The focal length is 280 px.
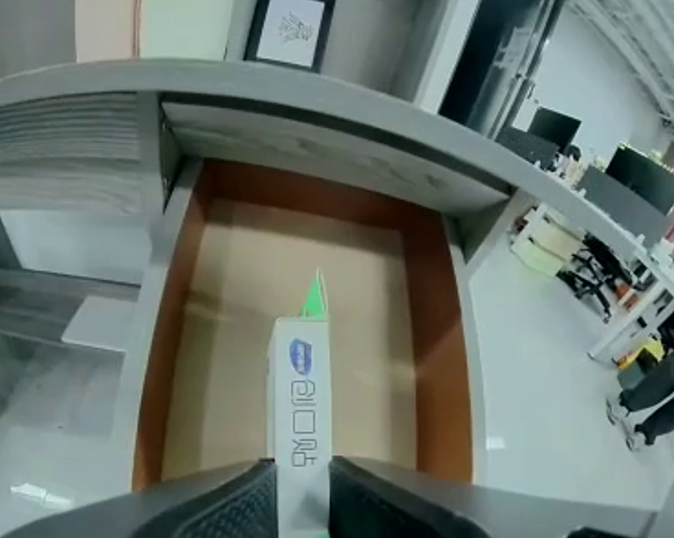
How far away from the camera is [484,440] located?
0.140 metres

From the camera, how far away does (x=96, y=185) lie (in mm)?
134

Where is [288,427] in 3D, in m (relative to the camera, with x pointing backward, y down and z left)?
(-0.097, 0.063, 0.018)

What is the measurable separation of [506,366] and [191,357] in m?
1.378

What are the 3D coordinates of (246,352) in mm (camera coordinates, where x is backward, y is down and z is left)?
(-175, 56, 61)

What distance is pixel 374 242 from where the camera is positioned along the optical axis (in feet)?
0.851

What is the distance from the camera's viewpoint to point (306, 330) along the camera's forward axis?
0.114m

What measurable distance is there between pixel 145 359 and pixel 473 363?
186 millimetres

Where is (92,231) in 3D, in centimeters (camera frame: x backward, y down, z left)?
(-38.6, -8.8, 42.5)

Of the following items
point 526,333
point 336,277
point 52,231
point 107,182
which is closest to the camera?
point 107,182

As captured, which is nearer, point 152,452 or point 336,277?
point 152,452

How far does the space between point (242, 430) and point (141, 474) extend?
7.0cm

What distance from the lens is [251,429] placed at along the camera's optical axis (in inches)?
5.95

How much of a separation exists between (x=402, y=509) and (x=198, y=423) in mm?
137

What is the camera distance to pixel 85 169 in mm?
126

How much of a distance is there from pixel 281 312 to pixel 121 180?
0.137m

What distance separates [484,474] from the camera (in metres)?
0.129

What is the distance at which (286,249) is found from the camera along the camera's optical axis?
22.6 centimetres

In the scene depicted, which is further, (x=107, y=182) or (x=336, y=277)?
(x=336, y=277)

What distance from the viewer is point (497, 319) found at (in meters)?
1.304

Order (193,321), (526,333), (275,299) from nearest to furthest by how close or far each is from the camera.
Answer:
(193,321) → (275,299) → (526,333)

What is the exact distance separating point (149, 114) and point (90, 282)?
54.8cm

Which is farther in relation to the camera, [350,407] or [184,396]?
[350,407]
